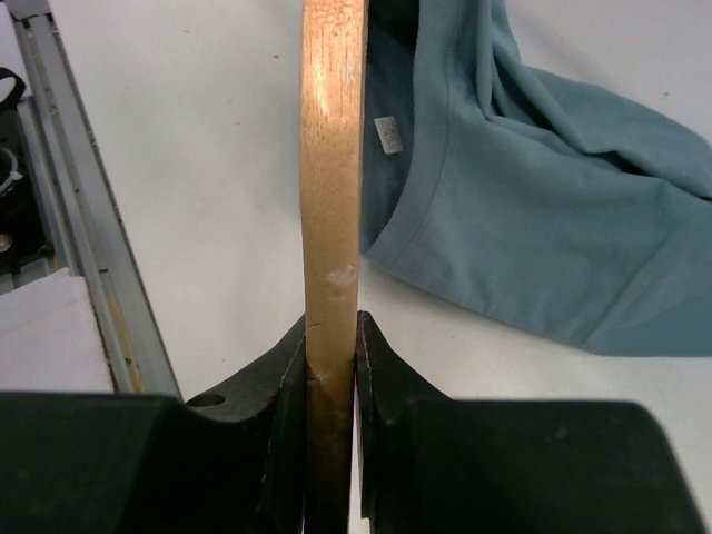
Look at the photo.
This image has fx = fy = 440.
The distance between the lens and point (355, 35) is 76 millimetres.
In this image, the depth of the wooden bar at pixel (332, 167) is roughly 81 millimetres.
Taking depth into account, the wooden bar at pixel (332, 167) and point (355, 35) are 23 millimetres apart.
